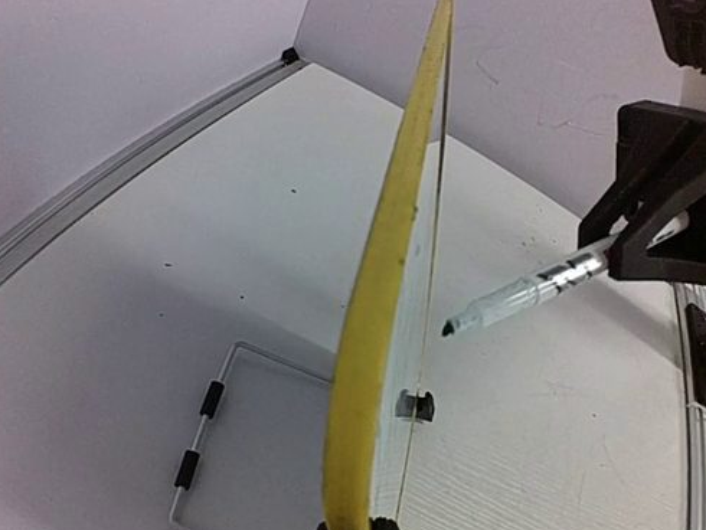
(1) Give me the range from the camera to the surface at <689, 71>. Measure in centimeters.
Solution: That's 17.6 cm.
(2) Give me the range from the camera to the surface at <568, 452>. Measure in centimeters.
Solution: About 42.0 cm from the camera.
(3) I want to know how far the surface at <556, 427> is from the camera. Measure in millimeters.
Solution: Somewhere near 436 mm.
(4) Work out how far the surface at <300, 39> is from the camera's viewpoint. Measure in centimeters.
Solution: Close to 77.8 cm.
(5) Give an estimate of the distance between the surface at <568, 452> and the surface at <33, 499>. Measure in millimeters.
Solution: That's roughly 456 mm.
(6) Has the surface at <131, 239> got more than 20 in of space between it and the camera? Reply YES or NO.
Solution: NO
